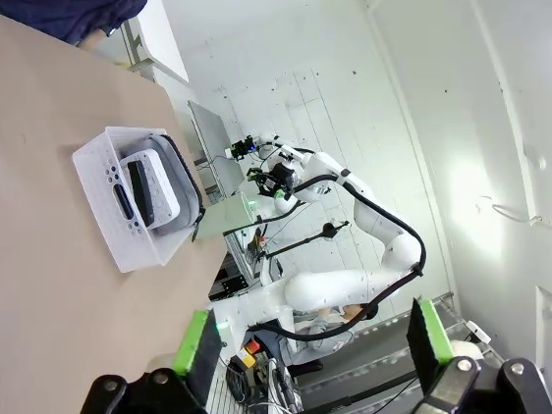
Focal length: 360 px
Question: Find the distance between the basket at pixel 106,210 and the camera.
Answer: 0.48 m.

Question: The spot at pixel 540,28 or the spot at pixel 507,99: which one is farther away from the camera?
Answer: The spot at pixel 507,99.

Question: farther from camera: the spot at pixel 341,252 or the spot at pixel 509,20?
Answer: The spot at pixel 341,252.

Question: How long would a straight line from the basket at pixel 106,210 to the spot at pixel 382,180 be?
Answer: 3.27 m.

